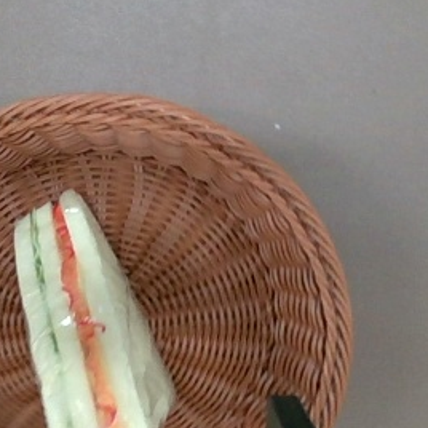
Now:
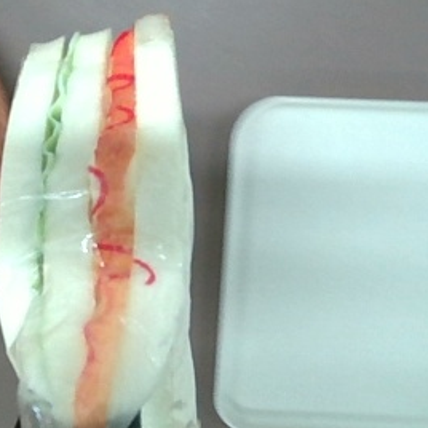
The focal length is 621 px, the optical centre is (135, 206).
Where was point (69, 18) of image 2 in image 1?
[384, 182]
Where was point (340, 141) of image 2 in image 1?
out of view
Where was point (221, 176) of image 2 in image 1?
out of view
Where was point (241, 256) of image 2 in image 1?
out of view
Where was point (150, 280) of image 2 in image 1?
out of view
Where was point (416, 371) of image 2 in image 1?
out of view
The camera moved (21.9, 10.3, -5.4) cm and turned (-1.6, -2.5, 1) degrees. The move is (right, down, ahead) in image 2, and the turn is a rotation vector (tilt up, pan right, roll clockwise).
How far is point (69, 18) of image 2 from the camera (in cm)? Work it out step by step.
In image 1: (384, 182)
Lens distortion: small
With the camera's turn undone = (384, 182) rotated by (1.6, 2.5, -1) degrees = (416, 159)
Shift in x = 416 - 69 = 347 px
Pixels from centre = 416 - 135 = 281 px
Depth = (focal length · move right - pixels from centre · move ahead) / shift = (621 · 21.9 - 281 · (-5.4)) / 347 = (13599.9 - (-1517.4)) / 347 = 15117.3 / 347 = 43.6 cm
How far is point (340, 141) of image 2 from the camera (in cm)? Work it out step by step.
In image 1: out of view, so can't triangulate
Depth by eye ≈ 44.0 cm
